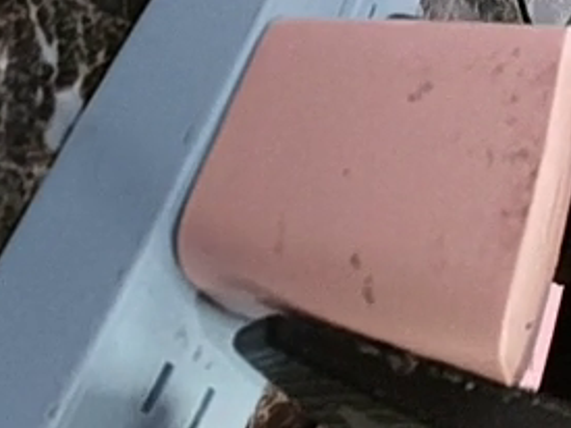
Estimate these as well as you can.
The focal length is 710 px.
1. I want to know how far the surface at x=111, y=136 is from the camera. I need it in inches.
3.9 inches
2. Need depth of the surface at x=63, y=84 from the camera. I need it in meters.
0.103 meters
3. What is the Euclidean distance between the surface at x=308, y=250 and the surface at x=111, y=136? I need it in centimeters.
3.7 centimeters
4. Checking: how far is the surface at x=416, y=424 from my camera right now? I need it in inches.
3.2 inches
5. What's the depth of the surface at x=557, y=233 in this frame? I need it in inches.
3.4 inches
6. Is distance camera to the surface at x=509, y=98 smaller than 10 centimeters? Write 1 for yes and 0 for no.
1
